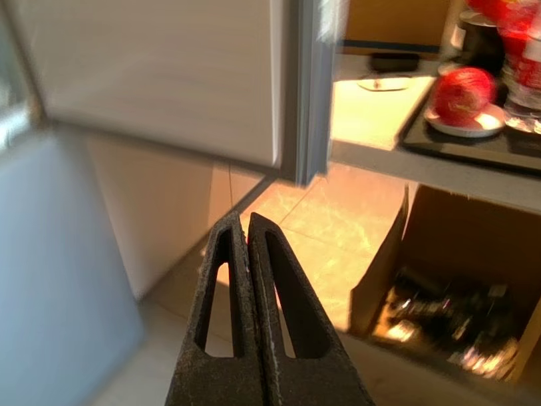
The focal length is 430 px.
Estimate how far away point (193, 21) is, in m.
0.551
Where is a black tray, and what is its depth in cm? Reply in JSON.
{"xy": [519, 152], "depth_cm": 57.6}
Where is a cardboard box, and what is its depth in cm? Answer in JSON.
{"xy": [466, 237], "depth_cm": 122.7}
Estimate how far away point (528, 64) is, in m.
0.596
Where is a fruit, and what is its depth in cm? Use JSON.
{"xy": [463, 95], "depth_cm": 58.7}
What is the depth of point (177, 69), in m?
0.611
